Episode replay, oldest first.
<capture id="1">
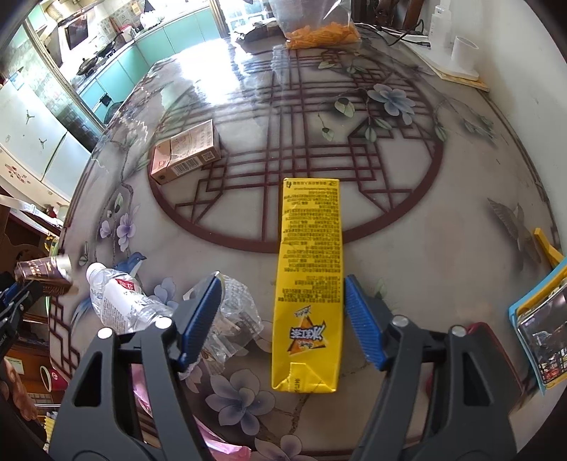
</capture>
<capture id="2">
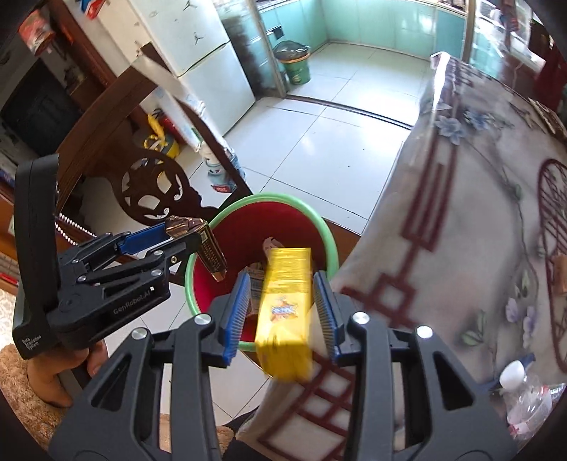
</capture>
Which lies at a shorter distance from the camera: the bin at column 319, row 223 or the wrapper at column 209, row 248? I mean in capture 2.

The wrapper is closer to the camera.

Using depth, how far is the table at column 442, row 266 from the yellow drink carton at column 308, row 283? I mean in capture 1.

Somewhere around 0.136 m.

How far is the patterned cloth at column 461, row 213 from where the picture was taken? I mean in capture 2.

Around 0.191 m.

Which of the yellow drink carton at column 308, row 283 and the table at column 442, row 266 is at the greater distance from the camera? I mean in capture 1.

The more distant is the table.

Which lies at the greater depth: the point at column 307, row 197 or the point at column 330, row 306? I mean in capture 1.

I'd go with the point at column 307, row 197.

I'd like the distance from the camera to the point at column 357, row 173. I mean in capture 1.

The camera is 0.204 m from the point at column 357, row 173.

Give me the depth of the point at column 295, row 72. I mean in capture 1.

Somewhere near 0.300 m.

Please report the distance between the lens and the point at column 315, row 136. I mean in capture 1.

Close to 0.231 m.

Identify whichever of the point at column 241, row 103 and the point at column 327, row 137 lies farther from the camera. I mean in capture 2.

The farther one is the point at column 241, row 103.

